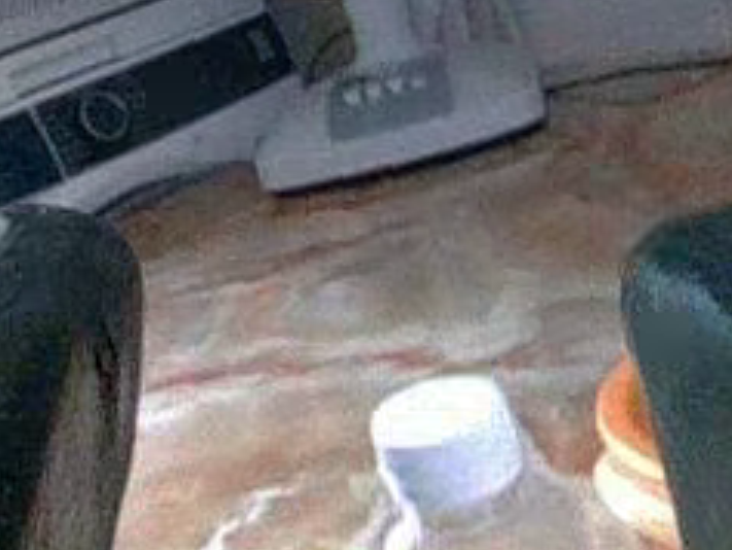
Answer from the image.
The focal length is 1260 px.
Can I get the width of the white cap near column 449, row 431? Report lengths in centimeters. It measures about 3.1 cm.
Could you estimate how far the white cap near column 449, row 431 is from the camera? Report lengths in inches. About 10.3 in.
